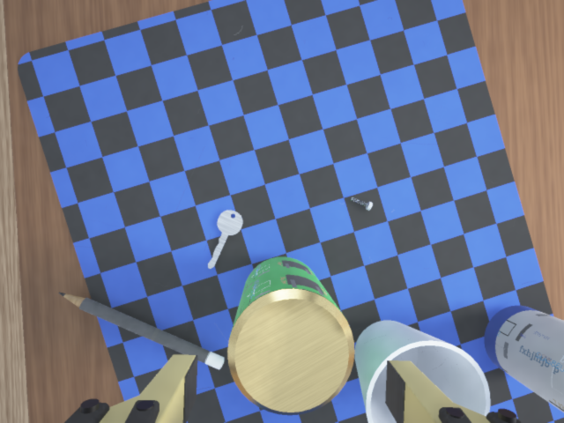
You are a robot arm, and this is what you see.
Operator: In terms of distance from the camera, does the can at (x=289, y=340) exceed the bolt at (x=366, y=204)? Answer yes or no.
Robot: No
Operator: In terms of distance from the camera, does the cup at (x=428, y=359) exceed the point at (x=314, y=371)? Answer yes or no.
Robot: Yes
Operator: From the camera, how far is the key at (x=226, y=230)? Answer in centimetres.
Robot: 28.8 cm
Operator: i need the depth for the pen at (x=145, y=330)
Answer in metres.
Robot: 0.279 m
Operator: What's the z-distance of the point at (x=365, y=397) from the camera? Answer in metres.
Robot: 0.223 m
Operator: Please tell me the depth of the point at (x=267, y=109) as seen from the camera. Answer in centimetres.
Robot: 29.1 cm
